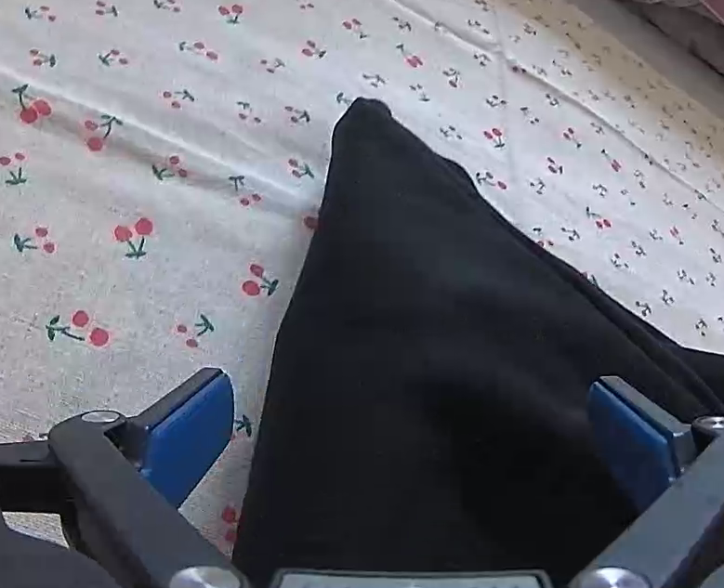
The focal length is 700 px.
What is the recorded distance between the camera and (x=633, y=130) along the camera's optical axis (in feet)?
1.51

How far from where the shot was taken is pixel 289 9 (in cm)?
32.7

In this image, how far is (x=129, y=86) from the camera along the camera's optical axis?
0.805 ft

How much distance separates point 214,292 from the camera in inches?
8.62

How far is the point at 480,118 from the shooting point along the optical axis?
36.2cm

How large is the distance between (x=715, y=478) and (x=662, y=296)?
0.979ft

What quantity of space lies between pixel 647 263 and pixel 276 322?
0.23 m

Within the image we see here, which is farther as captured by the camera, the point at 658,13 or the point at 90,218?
the point at 658,13

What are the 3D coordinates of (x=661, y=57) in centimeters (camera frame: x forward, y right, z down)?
(62.2, 30.1, -23.5)

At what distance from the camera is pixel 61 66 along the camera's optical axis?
23.4 cm

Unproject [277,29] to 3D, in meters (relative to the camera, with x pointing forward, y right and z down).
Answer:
(0.313, -0.042, -0.126)

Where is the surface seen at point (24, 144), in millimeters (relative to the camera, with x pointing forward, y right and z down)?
(209, -114, -47)

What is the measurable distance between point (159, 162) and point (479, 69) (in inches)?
8.85

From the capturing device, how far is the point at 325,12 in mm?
342

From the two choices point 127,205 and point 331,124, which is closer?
point 127,205

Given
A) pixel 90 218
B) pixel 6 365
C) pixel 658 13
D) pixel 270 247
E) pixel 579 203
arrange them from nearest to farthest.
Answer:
pixel 6 365 → pixel 90 218 → pixel 270 247 → pixel 579 203 → pixel 658 13

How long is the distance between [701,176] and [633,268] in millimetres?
200

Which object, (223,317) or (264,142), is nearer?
(223,317)

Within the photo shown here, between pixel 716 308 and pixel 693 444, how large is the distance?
0.32 metres

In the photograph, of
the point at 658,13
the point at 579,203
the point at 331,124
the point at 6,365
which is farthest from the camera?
the point at 658,13

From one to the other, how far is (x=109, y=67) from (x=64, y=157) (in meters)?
0.05

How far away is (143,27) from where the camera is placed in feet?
0.88

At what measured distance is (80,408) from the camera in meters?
0.18
